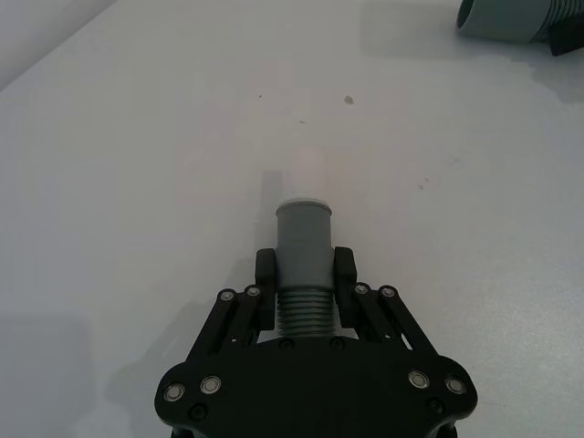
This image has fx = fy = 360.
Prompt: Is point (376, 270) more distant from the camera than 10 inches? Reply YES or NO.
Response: NO

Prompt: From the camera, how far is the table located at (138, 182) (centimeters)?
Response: 20.6 centimeters

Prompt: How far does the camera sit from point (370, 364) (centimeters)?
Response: 10.4 centimeters

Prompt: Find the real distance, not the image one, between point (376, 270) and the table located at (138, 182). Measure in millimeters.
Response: 142 millimeters

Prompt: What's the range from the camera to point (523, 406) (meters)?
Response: 0.161 meters

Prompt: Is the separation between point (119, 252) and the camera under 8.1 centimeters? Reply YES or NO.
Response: NO

